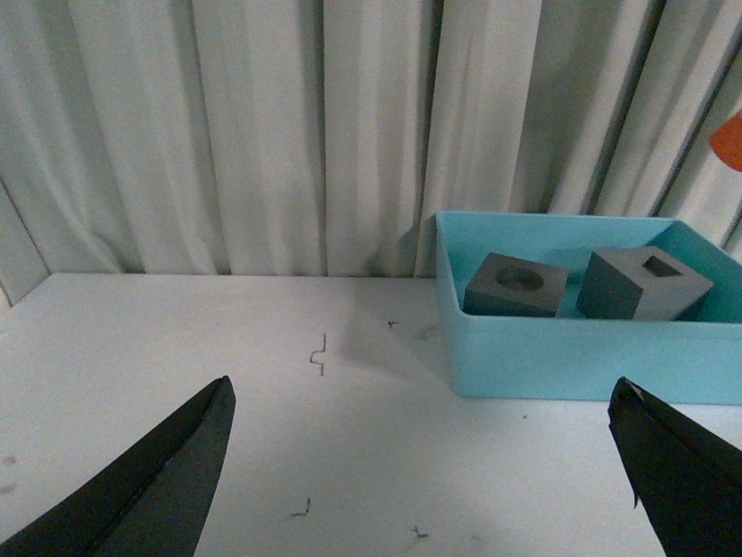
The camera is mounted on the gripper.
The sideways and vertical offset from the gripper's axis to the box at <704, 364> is 30.1 centimetres right and 20.7 centimetres down.
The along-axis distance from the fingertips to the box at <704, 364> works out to 25.3 centimetres.
